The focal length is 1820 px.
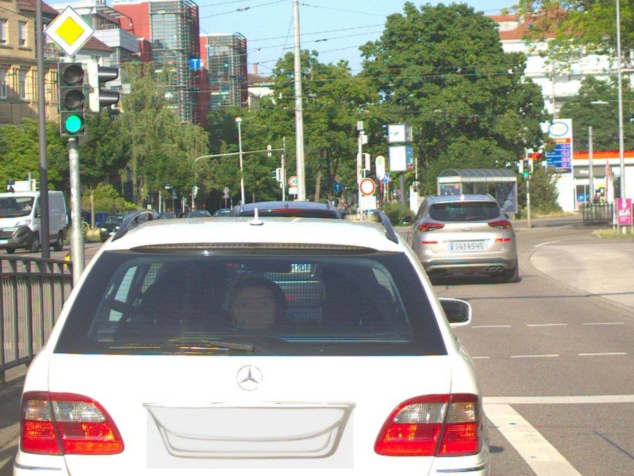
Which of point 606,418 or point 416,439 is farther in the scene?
point 606,418

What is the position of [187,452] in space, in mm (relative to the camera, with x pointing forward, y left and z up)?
(6115, 436, -716)

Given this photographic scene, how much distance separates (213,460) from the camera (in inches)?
239

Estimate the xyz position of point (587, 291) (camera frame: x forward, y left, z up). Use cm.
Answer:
(2953, -439, -86)

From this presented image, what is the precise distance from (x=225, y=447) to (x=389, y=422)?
569mm

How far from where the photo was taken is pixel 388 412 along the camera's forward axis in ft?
19.6

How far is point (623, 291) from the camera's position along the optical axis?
1127 inches

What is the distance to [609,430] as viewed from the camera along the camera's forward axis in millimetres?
12344

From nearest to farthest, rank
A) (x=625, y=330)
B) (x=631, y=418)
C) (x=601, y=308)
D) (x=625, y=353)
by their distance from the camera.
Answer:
(x=631, y=418)
(x=625, y=353)
(x=625, y=330)
(x=601, y=308)

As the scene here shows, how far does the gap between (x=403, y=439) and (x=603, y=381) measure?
32.1ft

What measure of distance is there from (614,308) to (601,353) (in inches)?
272

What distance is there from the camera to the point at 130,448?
5.97 metres

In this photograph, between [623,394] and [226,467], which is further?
[623,394]

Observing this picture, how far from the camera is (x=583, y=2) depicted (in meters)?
72.4

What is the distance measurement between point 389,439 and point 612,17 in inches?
2414

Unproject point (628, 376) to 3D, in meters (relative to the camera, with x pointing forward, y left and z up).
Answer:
(15.92, -2.73, -1.20)

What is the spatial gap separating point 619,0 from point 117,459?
61.8 metres

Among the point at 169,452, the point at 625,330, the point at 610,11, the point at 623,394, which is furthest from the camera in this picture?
the point at 610,11

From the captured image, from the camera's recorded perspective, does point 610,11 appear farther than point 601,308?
Yes

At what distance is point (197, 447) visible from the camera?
20.3 ft

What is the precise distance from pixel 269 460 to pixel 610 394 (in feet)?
28.9

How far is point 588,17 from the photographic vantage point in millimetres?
66437

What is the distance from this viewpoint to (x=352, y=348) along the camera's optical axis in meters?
6.87
